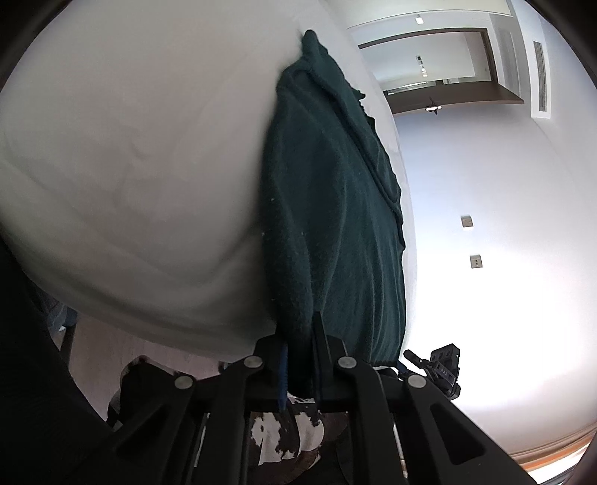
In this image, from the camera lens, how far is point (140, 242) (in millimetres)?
69

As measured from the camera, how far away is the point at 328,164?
17.3 cm

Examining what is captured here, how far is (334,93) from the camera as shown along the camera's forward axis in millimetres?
211

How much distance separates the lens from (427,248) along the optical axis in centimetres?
122.6

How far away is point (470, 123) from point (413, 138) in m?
0.57

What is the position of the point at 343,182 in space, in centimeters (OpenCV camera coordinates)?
(4.0, -6.5, 18.9)

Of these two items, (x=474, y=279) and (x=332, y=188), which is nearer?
(x=332, y=188)

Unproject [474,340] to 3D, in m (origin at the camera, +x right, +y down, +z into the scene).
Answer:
(0.931, 0.434, 0.879)

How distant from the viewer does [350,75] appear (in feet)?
1.21

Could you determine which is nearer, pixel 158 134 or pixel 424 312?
pixel 158 134

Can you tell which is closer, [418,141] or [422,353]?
[422,353]

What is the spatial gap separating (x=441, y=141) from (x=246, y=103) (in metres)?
1.89

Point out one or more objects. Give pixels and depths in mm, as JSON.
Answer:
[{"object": "white bed sheet", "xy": [130, 149], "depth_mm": 60}, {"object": "dark green garment", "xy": [331, 208], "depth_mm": 164}]

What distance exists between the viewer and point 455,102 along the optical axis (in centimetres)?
124.1

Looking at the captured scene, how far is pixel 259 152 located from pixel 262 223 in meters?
0.04

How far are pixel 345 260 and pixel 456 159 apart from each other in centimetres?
169.8

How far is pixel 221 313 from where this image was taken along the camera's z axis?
0.10 metres

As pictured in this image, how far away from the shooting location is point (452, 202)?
1200mm
